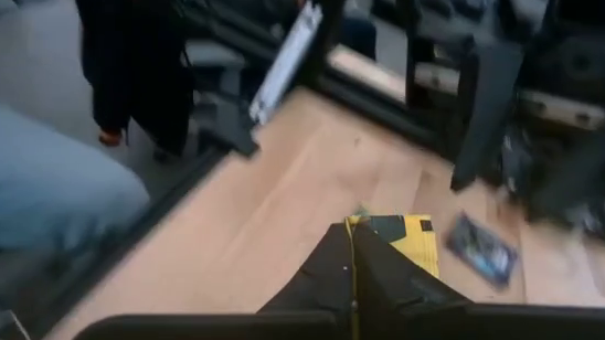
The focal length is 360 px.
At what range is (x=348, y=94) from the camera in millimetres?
500

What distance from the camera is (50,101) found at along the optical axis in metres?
1.39

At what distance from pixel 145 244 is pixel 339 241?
0.23 m

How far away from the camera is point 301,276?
71 millimetres

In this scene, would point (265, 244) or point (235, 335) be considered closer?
point (235, 335)

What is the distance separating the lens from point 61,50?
164.0 centimetres

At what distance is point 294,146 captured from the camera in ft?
1.35

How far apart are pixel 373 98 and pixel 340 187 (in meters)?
0.18

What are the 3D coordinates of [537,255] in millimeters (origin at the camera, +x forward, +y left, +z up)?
(401, -271, -99)

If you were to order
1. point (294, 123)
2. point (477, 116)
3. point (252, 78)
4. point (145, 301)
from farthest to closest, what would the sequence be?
point (252, 78) → point (294, 123) → point (145, 301) → point (477, 116)

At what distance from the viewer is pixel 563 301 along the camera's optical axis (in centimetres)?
36.1

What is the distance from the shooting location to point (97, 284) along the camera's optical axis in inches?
9.68

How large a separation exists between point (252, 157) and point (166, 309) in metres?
0.18

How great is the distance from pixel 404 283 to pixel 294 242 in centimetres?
25.4

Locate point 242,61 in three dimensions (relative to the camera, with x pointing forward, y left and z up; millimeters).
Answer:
(515, 85, 154)

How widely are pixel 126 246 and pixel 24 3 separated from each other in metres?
2.15

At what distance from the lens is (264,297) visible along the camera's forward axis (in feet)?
0.90

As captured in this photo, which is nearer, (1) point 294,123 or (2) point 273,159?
(2) point 273,159

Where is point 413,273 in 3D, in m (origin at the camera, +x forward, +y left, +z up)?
(0.072, -0.023, -0.021)

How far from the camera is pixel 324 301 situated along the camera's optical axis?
60 millimetres

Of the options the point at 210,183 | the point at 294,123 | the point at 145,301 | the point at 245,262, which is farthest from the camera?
the point at 294,123

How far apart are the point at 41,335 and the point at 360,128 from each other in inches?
15.13

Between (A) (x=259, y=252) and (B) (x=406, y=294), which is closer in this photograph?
(B) (x=406, y=294)
